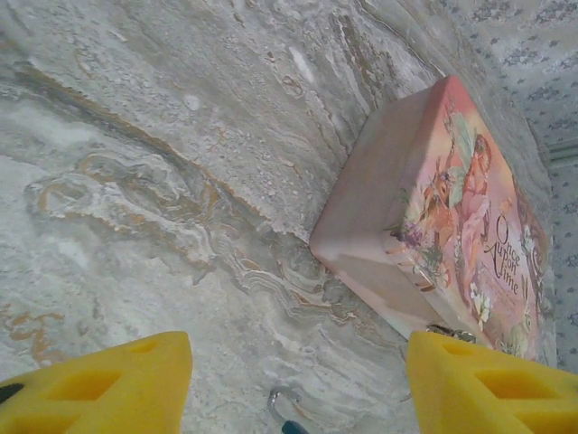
depth of pixel (45,361) - 16.6 cm
closest between pixel (104,196) and pixel (542,189) - Pixel (104,196)
extra camera distance pixel (444,254) compared to pixel (559,374) - 18.2 cm
distance from camera to pixel (434,165) - 24.9 cm
depth reading for pixel (154,82) - 21.6 cm
